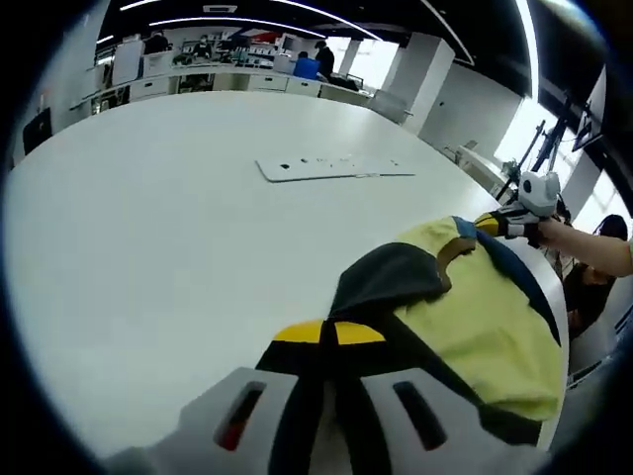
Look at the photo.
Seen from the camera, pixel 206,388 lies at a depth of 8.0 centimetres.
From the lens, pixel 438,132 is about 404.3 centimetres away.
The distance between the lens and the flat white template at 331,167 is 29.9 centimetres.
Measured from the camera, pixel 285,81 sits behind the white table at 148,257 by 157.1 centimetres.
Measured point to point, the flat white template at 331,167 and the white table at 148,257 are 26.0 centimetres apart.
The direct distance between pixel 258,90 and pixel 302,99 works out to 144.6 centimetres.
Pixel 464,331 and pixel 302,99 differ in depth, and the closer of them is pixel 464,331.
